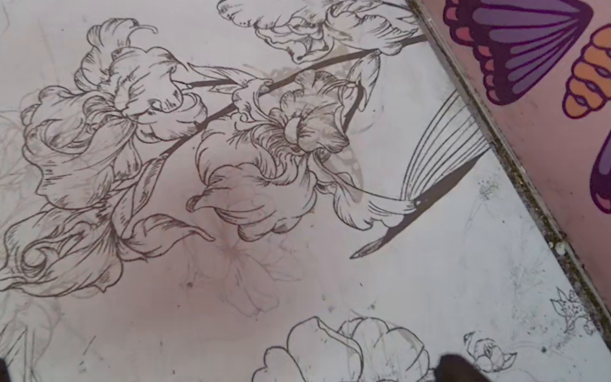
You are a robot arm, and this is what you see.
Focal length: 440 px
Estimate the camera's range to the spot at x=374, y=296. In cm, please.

22.2

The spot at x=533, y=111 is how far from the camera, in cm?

30.4

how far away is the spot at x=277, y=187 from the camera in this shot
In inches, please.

8.8

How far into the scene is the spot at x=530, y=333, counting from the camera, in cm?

24.1

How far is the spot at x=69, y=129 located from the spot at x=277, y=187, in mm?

108

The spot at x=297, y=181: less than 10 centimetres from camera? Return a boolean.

False

